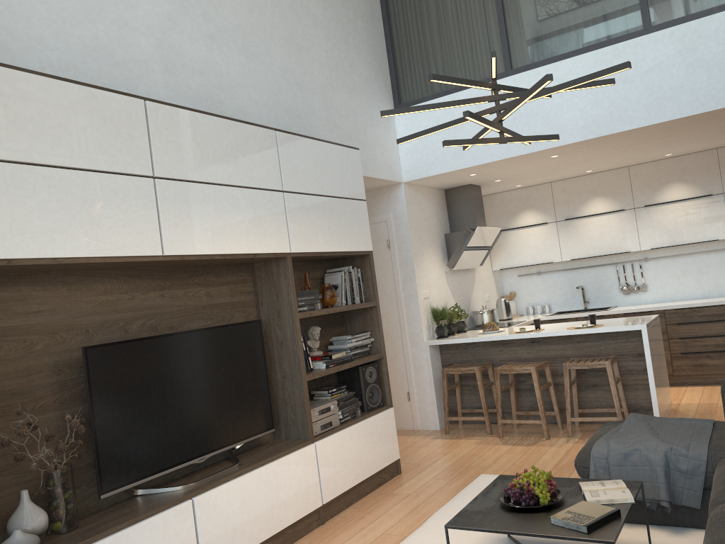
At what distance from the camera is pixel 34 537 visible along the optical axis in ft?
8.06

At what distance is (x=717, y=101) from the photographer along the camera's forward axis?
467 centimetres

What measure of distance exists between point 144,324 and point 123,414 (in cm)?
52

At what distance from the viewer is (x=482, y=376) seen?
5.97 metres

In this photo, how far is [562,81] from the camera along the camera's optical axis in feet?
17.2

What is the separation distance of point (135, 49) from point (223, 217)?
1.08 m

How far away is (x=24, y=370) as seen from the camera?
2.77 metres

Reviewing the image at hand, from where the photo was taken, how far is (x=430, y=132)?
315 cm

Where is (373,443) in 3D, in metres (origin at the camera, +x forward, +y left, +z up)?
(4.43, -0.08, -1.21)

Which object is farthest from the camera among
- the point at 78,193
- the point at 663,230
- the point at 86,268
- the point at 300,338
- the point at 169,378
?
the point at 663,230

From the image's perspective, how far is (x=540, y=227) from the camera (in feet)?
24.6

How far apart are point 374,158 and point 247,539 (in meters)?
3.47

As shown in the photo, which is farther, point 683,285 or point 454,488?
point 683,285

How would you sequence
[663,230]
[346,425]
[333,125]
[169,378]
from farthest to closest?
[663,230]
[333,125]
[346,425]
[169,378]

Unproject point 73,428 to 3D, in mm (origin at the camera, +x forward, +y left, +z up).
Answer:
(2646, 1216, -661)

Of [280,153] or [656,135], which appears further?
[656,135]

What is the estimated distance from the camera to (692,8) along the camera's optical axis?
4.77 m

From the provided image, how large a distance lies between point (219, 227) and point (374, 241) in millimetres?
2993

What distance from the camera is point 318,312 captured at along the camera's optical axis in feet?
13.5

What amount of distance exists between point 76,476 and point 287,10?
3596mm

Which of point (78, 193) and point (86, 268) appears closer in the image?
point (78, 193)

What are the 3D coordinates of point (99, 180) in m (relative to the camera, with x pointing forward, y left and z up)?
(2.82, 1.18, 0.41)

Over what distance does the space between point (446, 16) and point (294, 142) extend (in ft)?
8.55
